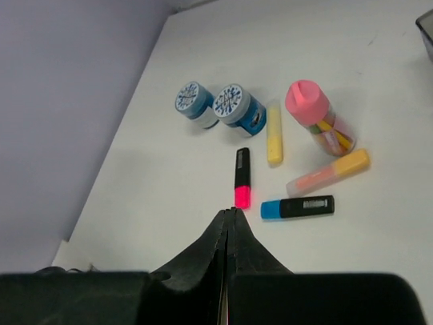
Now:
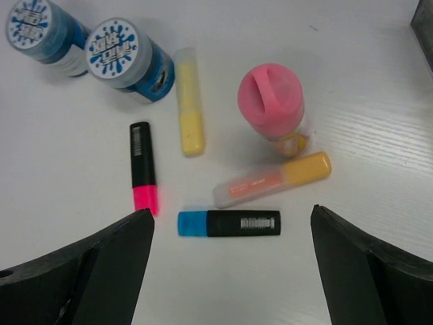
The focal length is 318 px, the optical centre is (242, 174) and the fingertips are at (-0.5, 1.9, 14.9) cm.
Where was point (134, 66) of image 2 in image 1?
[239, 107]
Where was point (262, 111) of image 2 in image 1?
[295, 104]
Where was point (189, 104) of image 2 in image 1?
[273, 131]
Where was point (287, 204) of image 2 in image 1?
[339, 190]
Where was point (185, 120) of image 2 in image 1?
[270, 141]
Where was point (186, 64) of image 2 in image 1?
[273, 108]
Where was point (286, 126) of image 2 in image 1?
[313, 114]
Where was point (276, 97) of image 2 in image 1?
[303, 94]
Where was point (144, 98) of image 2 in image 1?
[246, 132]
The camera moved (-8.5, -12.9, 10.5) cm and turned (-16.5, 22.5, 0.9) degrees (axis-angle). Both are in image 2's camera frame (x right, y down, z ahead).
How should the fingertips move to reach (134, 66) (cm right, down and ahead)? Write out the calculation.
Match in image 1: (239, 107)
Lens distortion: small
With the camera's turn undone = (239, 107) rotated by (16.5, -22.5, -0.9) degrees = (95, -10)
Shift in y = -10 - 66 = -76 px
Pixels from centre = -10 - 174 = -184 px
Depth = (focal length * move down - pixels from centre * move ahead) / shift = (318 * (-12.9) - (-184) * 10.5) / (-76) = (-4102.2 - (-1932)) / (-76) = -2170.2 / (-76) = 28.6 cm
Right of the camera ~ -9.8 cm
Down from the camera ~ -9.9 cm
From the fingertips = (right, down, depth) - fingertips = (-9.8, -9.9, 28.6) - (-0.5, 1.9, 14.9) = (-9.3, -11.8, 13.7) cm
If I closed now, would that point be between the fingertips? no
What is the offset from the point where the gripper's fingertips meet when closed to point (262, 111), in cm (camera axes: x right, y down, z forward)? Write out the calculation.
Match in image 1: (295, 104)
Lens distortion: small
With the camera's turn undone = (295, 104) rotated by (16.5, -22.5, -0.9) degrees = (164, -5)
Shift in y = -5 - 111 = -116 px
Pixels from centre = -5 - 174 = -179 px
Depth = (focal length * move down - pixels from centre * move ahead) / shift = (318 * (-12.9) - (-179) * 10.5) / (-116) = (-4102.2 - (-1879.5)) / (-116) = -2222.7 / (-116) = 19.2 cm
Right of the camera = (x - centre x) * depth / focal length = (262 - 242) * 19.2 / 318 = 1.2 cm
Down from the camera = (y - centre y) * depth / focal length = (111 - 174) * 19.2 / 318 = -3.8 cm
From the fingertips = (right, down, depth) - fingertips = (1.2, -3.8, 19.2) - (-0.5, 1.9, 14.9) = (1.7, -5.7, 4.3) cm
If I closed now, would that point be between the fingertips? no
